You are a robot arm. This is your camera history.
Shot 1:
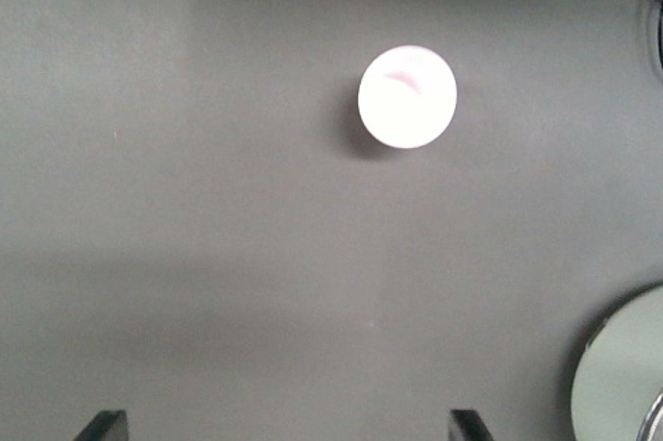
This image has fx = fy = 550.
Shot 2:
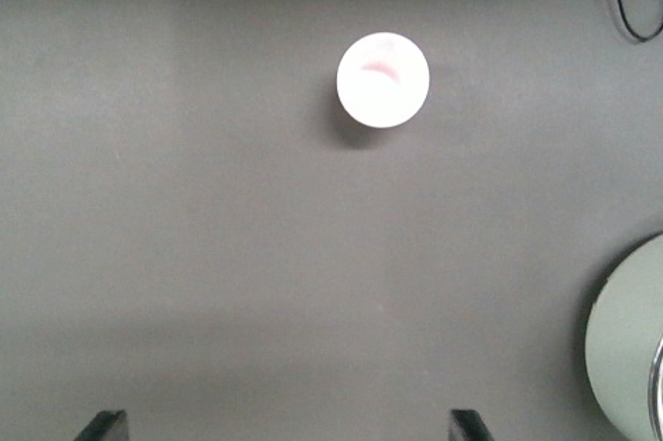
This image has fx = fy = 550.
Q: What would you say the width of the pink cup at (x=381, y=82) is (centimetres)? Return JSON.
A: {"value_cm": 8.2}
